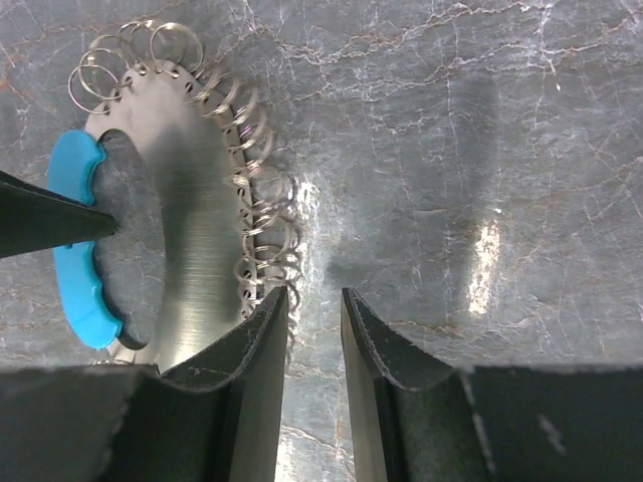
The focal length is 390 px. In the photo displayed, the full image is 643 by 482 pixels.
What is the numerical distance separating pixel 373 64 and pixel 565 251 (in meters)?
0.103

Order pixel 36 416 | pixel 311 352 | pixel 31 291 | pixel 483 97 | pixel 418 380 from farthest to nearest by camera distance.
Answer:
pixel 31 291 > pixel 311 352 > pixel 483 97 > pixel 418 380 > pixel 36 416

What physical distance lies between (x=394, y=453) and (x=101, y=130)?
0.677 feet

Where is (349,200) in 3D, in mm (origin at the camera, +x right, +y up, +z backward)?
(12, 18, -167)

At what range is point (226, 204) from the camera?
0.185 metres

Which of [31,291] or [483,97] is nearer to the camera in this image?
[483,97]

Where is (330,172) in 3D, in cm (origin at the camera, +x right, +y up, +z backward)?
(0.4, 3.0, -16.8)

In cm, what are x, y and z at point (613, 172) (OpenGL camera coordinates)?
(10.4, 2.5, -13.8)

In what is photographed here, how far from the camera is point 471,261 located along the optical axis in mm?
156

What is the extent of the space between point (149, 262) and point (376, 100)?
0.137 meters

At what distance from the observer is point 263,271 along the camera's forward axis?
0.604ft

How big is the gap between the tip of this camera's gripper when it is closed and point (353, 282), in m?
0.029

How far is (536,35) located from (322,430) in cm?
18.7

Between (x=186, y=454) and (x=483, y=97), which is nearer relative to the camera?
(x=186, y=454)

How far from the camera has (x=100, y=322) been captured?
21.0 cm

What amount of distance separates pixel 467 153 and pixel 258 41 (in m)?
0.100

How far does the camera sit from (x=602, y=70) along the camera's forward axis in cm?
13.5

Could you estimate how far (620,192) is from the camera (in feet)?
0.453

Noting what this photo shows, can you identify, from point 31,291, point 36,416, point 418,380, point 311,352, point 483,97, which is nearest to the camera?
point 36,416

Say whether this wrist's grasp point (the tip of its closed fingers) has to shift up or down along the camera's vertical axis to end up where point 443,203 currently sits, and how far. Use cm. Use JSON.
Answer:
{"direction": "up", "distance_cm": 3.6}

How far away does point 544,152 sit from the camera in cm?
14.3

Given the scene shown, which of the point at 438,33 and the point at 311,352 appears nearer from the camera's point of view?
the point at 438,33

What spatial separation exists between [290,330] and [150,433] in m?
0.148

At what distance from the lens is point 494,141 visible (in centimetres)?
14.8

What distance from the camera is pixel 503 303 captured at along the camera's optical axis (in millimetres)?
155

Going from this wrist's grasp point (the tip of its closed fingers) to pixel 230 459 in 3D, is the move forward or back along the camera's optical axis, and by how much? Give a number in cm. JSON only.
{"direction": "back", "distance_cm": 8.8}

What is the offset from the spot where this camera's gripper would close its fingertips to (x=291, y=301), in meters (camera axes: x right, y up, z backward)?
(-0.011, -0.007, -0.033)
